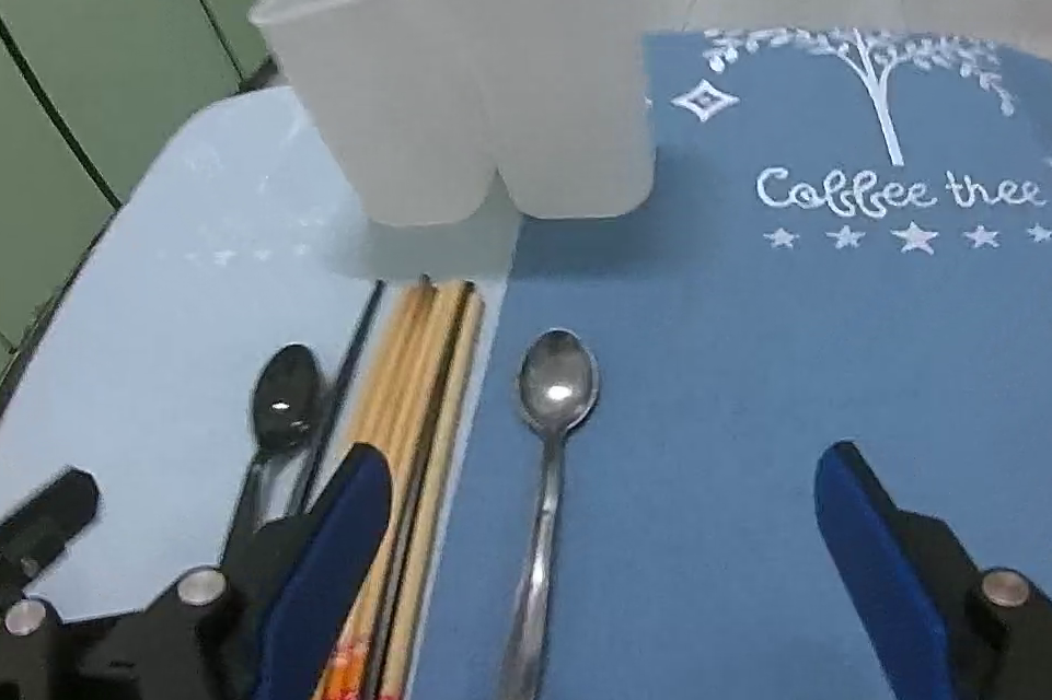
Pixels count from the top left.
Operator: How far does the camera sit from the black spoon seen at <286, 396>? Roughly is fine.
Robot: The camera is 0.24 m from the black spoon seen at <286, 396>.
